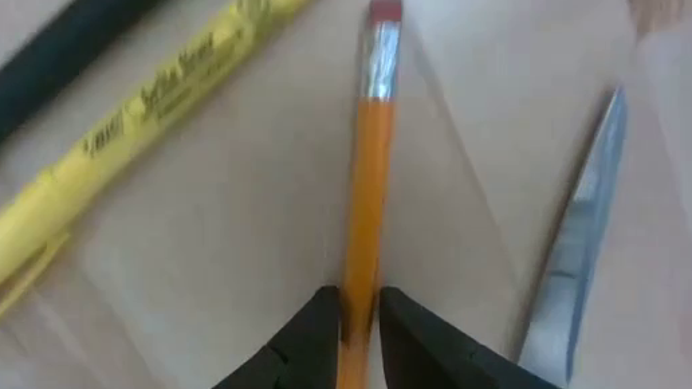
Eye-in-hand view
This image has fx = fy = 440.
Approaching the yellow highlighter at <87, 164> to sweep it over to the orange pencil at <370, 164>: come at it from the right or left, in camera terms?
=> left
Were the scissors at <577, 244> swapped with the orange pencil at <370, 164>, would the scissors at <577, 244> move toward the left side of the frame?
=> yes
If a box is put right beside the yellow highlighter at <87, 164> on its right-hand side in the picture, is it horizontally closer to the scissors at <577, 244> than the yellow highlighter at <87, 164> is?
=> yes
With pixel rows counted downward from the top edge, which has the smaller row number, the yellow highlighter at <87, 164> or the scissors at <577, 244>?
=> the yellow highlighter
Does a band rising from the image's bottom edge touch the scissors at <577, 244> before it touches the orange pencil at <370, 164>?
=> yes
